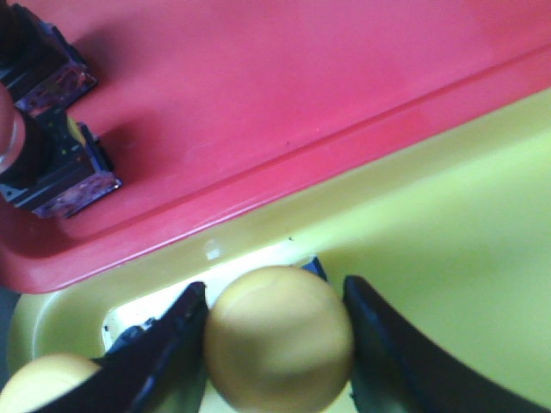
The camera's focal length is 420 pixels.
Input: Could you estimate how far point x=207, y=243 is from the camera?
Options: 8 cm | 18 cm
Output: 18 cm
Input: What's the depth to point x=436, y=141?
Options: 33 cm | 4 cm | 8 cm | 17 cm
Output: 17 cm
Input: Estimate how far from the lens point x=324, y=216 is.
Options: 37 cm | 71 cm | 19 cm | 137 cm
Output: 19 cm
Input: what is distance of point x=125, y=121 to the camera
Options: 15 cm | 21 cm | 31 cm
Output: 21 cm
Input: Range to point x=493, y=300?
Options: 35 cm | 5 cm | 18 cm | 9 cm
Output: 18 cm
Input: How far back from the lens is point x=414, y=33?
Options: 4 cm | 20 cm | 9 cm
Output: 20 cm
